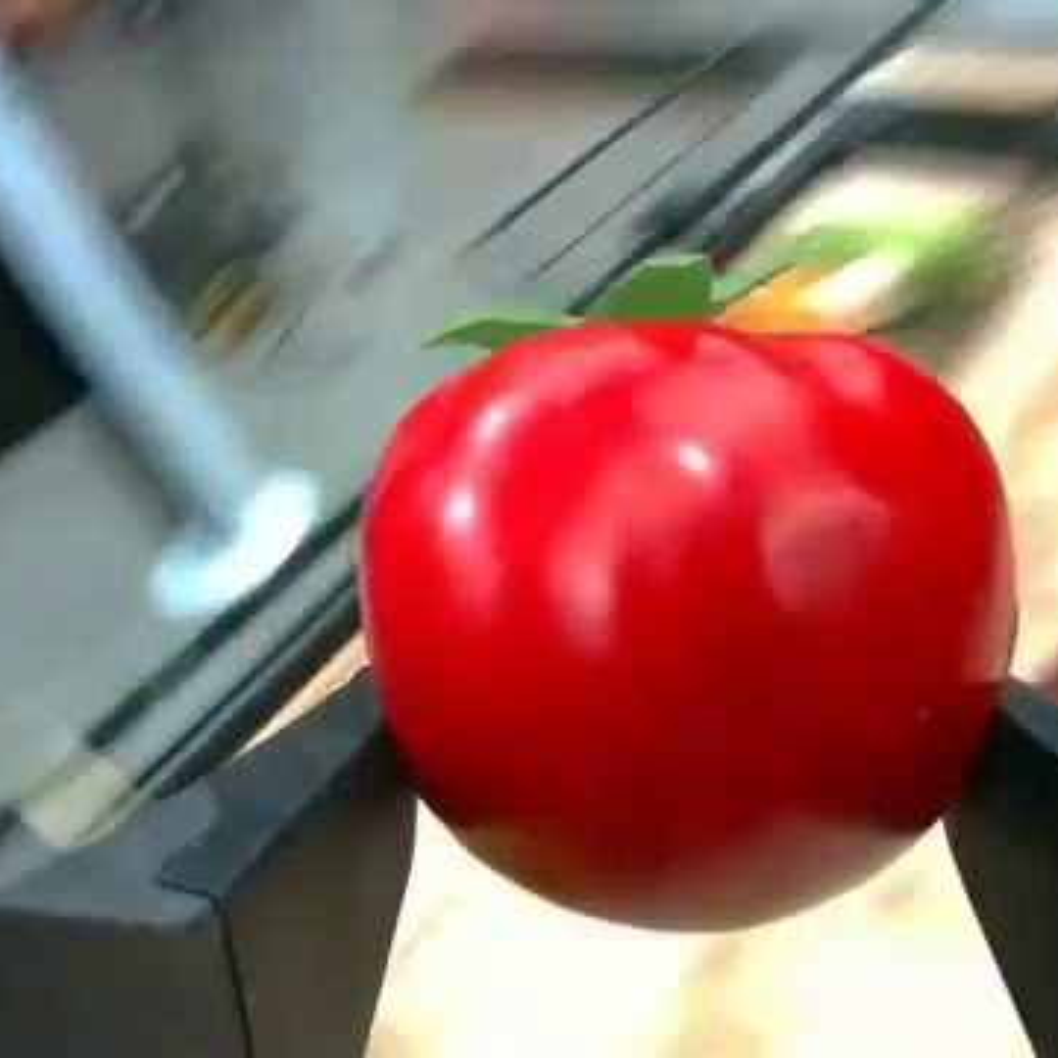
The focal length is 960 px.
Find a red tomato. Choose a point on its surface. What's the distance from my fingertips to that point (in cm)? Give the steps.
Where the fingertips would meet: pixel (681, 704), depth ≈ 11.0 cm
Red tomato: pixel (692, 612), depth ≈ 7.1 cm
Forward = object depth - fingertip depth = 7.1 - 11.0 = -3.9 cm
Right of the fingertips ≈ -0.3 cm
Down from the fingertips ≈ -1.4 cm
Straight-line distance = √(forward² + right² + down²) = √((-3.9)² + (-0.3)² + (-1.4)²) = 4.2 cm
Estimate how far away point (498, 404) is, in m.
0.079
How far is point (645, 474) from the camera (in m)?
0.073
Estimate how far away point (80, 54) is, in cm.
360.3
